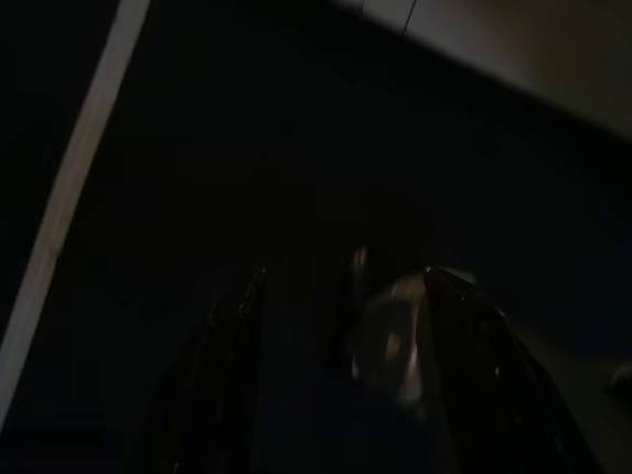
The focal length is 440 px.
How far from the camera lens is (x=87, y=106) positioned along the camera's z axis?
56.4 cm

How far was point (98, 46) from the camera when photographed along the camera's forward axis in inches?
21.95

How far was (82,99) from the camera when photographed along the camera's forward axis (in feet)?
1.84

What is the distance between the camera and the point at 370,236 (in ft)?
2.10

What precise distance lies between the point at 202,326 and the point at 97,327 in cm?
58.8

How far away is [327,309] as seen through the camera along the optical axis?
630mm

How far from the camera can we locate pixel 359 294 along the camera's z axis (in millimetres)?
635

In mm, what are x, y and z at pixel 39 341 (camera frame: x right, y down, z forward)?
(-367, 138, 578)

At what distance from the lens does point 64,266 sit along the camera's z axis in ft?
1.89

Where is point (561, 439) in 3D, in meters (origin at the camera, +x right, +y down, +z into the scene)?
(0.036, 0.030, 0.064)

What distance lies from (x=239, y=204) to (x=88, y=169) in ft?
0.66

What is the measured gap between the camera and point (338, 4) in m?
0.60

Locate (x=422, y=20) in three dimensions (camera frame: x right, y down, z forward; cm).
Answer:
(15.6, -31.7, 64.2)

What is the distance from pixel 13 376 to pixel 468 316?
66.9 cm

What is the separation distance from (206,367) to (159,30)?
1.976ft

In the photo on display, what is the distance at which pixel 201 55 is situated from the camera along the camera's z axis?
0.58m

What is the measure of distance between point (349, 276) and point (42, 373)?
435mm

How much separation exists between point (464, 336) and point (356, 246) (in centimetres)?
55.1
